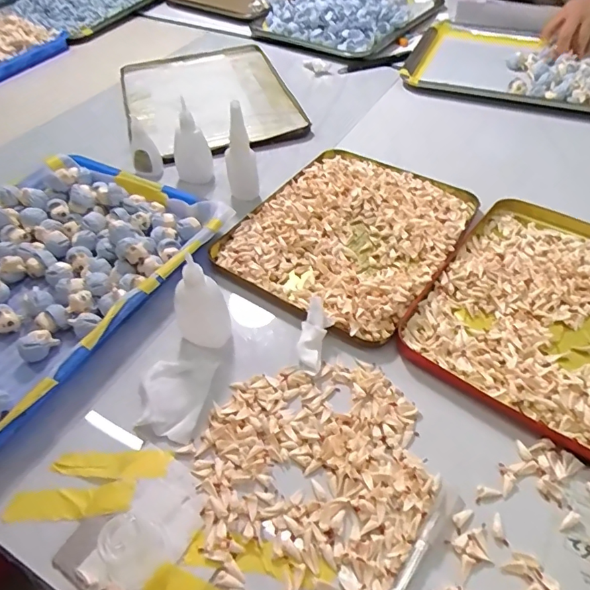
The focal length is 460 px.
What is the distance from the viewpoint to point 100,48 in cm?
88.4

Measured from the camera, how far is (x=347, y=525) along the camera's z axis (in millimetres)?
299

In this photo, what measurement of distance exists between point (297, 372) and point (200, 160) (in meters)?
0.311

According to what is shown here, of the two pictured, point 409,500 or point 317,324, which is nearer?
point 409,500

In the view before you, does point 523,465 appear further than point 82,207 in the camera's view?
No

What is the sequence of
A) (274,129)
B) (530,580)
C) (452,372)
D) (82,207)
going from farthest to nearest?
(274,129) > (82,207) > (452,372) > (530,580)

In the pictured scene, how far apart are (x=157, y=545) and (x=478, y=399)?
25.0cm

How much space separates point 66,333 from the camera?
411mm

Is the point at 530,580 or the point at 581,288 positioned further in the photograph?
the point at 581,288

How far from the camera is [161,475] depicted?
0.323 m

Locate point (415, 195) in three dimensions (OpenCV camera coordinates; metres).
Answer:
(0.131, -0.109, 0.506)

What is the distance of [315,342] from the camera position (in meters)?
0.383

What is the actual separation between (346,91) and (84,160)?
1.339 ft

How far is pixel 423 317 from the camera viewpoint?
1.329 feet

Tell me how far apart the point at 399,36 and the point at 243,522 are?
0.829 meters

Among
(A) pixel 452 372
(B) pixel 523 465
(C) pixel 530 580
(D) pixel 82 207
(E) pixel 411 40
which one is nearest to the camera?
(C) pixel 530 580

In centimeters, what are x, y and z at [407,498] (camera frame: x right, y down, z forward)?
(7.4, 13.4, 30.6)

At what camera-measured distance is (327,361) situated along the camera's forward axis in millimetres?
386

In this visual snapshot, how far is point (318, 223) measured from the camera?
1.613 ft

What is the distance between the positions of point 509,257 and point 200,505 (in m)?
0.354

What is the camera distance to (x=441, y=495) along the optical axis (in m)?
0.308

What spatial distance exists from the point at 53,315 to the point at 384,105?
0.545 m

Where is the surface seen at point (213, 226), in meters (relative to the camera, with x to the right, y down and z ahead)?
(-0.081, -0.069, 0.462)
